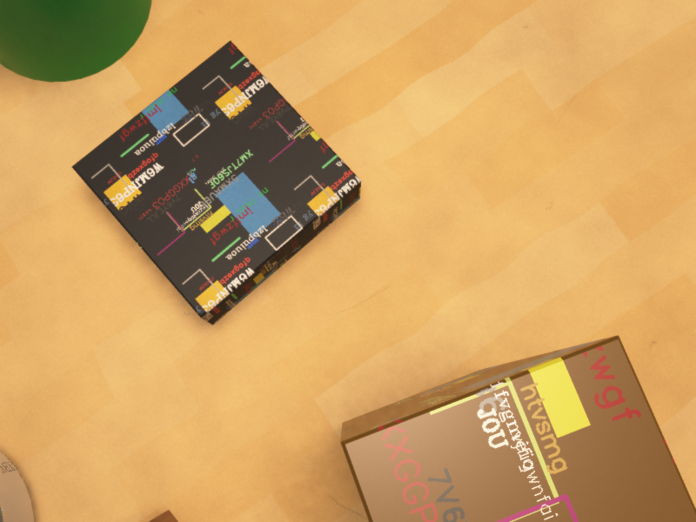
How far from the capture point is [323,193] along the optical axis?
297mm

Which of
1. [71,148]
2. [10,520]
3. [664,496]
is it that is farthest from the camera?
[71,148]

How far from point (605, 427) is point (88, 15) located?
25.8 centimetres

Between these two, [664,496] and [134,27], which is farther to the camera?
[134,27]

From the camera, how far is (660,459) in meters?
0.149

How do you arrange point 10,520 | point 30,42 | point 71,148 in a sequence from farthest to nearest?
point 71,148 → point 30,42 → point 10,520

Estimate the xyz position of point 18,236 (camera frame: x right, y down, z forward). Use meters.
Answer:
(-0.147, -0.011, 0.322)

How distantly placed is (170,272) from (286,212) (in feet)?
0.173

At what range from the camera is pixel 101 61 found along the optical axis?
0.331 meters

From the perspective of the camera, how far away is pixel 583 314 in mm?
317

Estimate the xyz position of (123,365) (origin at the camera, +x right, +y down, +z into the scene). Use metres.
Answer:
(-0.097, 0.045, 0.311)

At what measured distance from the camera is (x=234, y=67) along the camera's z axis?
1.010 feet

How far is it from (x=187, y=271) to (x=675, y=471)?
7.78 inches

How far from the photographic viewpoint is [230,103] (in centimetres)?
30.5

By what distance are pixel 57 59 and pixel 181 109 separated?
0.063 m

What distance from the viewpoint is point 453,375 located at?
1.021ft

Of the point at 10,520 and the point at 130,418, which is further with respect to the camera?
the point at 130,418

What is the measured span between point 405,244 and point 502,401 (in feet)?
0.574

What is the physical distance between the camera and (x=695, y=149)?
13.06 inches

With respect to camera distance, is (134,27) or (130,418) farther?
(134,27)

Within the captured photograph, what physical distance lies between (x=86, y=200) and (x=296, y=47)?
0.120m

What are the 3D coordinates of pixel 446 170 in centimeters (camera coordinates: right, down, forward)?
(4.5, -4.1, 32.9)

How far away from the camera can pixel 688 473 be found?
304mm
